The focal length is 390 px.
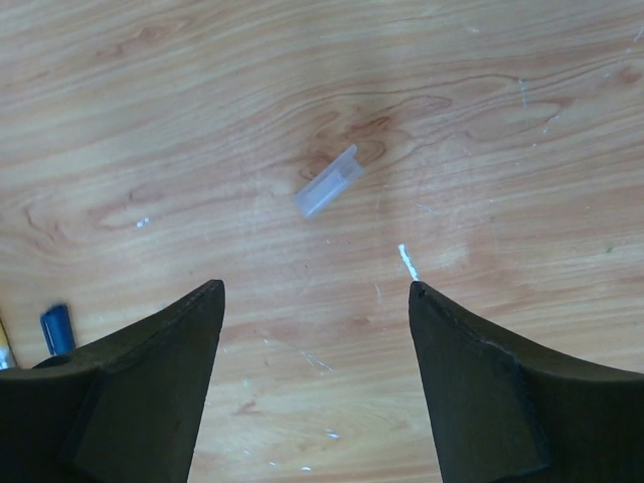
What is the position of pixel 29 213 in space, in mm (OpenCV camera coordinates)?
(-173, -15, 231)

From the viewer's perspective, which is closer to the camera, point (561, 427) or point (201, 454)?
point (561, 427)

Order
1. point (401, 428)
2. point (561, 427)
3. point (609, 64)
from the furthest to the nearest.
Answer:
point (401, 428) > point (609, 64) > point (561, 427)

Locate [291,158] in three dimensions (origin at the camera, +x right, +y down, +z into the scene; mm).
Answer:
(-15, -42, 206)

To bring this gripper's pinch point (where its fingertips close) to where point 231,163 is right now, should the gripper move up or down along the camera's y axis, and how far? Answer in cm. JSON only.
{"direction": "up", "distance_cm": 6.0}

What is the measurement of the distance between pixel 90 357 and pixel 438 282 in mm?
188

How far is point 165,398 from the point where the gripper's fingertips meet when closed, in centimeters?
6.6

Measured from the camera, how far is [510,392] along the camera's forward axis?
72mm

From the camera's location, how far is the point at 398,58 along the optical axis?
18.3 centimetres

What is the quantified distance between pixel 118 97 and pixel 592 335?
0.300 metres

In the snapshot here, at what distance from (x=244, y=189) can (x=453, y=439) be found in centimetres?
15.8

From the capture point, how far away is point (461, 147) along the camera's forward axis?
7.74 inches

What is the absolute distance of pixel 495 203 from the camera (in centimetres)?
20.6

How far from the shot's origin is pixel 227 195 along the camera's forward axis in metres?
0.217

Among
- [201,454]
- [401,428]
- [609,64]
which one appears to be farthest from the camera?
[201,454]

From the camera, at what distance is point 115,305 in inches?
9.93

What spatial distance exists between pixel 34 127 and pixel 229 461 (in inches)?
10.39

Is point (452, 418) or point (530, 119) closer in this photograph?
point (452, 418)

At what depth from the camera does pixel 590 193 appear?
20.0cm

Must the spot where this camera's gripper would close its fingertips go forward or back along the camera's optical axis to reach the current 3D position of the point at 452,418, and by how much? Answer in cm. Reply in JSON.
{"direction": "back", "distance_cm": 4.6}

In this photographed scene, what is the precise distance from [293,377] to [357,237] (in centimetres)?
11.0

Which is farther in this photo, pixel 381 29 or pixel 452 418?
pixel 381 29

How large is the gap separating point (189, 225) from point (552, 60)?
20.3 centimetres

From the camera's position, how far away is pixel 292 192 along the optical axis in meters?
0.213

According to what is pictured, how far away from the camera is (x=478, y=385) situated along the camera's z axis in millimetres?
87

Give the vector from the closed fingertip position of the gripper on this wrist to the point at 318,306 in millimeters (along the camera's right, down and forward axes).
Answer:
(6, 22, 91)

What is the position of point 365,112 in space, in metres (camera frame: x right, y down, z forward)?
(0.023, -0.063, 0.194)
